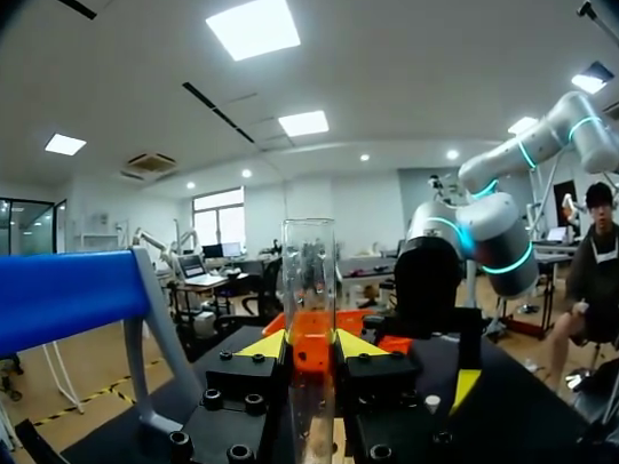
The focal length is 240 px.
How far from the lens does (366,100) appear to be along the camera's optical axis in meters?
2.579

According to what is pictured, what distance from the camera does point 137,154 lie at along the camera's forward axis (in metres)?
3.012

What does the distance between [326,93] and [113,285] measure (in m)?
2.790

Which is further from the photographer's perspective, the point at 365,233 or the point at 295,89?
the point at 365,233

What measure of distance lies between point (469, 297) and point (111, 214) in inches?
227.01

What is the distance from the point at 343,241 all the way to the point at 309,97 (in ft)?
10.945

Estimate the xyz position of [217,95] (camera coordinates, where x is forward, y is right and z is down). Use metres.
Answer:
(2.172, -0.973, -1.472)

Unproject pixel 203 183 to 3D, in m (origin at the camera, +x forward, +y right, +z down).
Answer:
(4.989, -2.365, -1.100)

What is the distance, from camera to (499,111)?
7.727 feet

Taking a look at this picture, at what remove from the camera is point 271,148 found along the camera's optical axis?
12.729 feet

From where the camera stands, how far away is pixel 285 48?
1641 millimetres

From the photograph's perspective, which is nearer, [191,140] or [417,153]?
[191,140]

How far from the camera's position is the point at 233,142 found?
3464 mm

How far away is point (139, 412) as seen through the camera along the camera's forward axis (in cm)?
23.9

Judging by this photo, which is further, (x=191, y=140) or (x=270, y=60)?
(x=191, y=140)

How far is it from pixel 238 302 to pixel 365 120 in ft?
12.524

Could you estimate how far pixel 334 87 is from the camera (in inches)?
90.78
